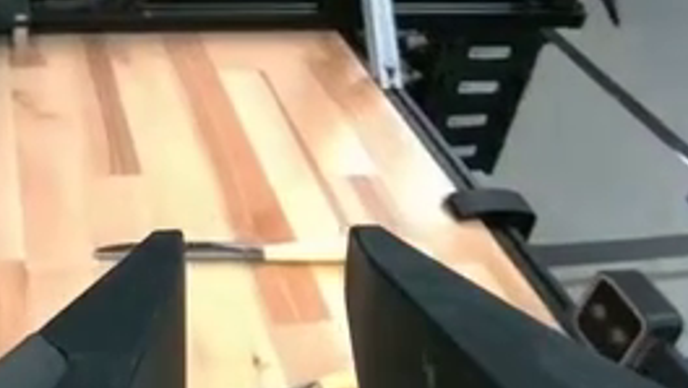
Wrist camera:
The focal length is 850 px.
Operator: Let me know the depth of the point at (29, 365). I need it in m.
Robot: 0.066 m.
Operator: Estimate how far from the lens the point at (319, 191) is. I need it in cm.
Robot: 62.0 cm.
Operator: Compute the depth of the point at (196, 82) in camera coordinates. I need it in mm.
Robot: 707 mm.
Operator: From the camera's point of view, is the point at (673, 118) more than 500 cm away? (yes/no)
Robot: No.
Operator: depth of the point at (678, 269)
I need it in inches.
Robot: 85.1 in.
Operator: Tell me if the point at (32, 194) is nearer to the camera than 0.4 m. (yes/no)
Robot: No.
